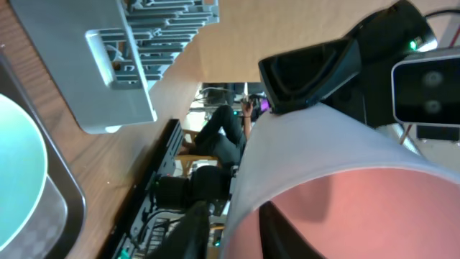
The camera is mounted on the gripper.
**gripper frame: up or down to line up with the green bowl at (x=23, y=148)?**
Move down.

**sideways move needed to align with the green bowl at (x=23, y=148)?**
16.6 cm to the left or so.

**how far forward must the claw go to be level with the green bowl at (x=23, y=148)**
8.8 cm forward.

